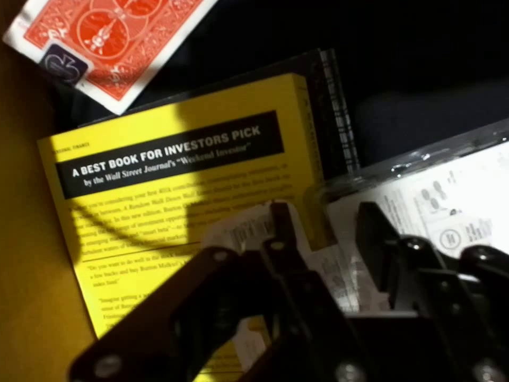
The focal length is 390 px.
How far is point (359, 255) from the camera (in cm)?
18.4
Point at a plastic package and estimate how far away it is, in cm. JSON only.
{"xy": [491, 187], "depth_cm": 18.3}
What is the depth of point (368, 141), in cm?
21.0
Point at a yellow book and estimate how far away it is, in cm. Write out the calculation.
Position in the image: (155, 171)
Endpoints: (65, 239), (320, 164)
Span in pixels = sqrt((320 - 65)^2 + (239 - 164)^2) = 266 px
True span ≈ 14.2 cm
Distance from the camera = focal length * true span / span in pixels = 390 * 14.2 / 266 = 20.8 cm
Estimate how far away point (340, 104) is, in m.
0.206
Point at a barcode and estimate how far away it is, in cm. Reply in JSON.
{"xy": [258, 227], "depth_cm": 18.3}
